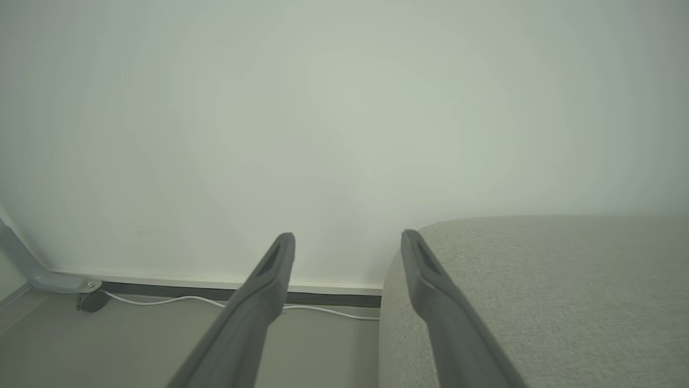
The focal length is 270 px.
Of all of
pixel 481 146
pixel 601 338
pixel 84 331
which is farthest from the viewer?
pixel 84 331

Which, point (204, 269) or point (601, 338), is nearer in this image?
point (601, 338)

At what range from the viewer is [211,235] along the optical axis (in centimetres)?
61.9

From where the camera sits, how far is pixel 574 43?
36.0 cm

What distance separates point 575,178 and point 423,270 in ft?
1.797

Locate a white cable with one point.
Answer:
(338, 313)

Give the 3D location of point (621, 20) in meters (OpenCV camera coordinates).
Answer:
(0.382, -0.266, 0.336)

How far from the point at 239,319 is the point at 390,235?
51.8 cm

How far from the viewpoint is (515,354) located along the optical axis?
0.608ft

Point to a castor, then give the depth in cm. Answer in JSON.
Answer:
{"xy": [89, 302], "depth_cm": 68.9}

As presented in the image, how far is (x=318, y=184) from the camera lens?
20.61 inches

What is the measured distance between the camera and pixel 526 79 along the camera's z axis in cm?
39.2

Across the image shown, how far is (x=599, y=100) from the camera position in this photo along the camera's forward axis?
1.285ft

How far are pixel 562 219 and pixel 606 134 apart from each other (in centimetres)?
21.0

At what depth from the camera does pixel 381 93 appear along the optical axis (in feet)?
1.395

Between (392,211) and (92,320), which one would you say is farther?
(92,320)

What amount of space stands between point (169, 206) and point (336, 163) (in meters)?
0.394

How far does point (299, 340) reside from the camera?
0.613 metres

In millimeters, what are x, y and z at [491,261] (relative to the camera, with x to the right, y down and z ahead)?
(153, 49, 274)
